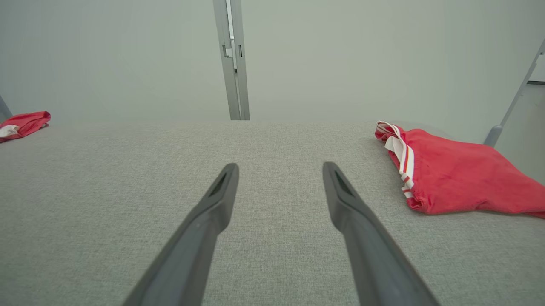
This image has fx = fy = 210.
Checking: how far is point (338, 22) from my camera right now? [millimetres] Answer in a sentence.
The distance between the lens and point (338, 22) is 626 millimetres.
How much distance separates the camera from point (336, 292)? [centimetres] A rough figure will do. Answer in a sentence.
In camera coordinates, point (336, 292) has a depth of 18 centimetres.
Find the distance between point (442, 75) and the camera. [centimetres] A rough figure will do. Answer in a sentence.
The camera is separated from point (442, 75) by 68 centimetres.
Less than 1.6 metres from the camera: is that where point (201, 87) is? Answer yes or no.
Yes.
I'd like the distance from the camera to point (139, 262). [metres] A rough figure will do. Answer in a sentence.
Point (139, 262) appears at a camera distance of 0.20 metres.
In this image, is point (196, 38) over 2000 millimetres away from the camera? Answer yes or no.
No.
